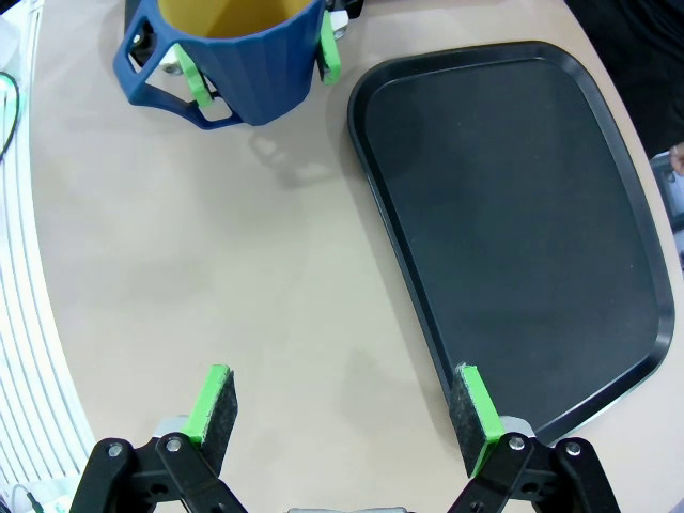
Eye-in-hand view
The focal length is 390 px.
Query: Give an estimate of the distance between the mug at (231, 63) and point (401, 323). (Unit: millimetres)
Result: 209
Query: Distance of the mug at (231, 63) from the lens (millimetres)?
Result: 137
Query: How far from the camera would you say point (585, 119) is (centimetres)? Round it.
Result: 31
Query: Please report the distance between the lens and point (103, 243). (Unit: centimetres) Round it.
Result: 27
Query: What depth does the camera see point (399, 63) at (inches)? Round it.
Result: 11
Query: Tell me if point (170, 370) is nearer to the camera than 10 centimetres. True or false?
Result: false
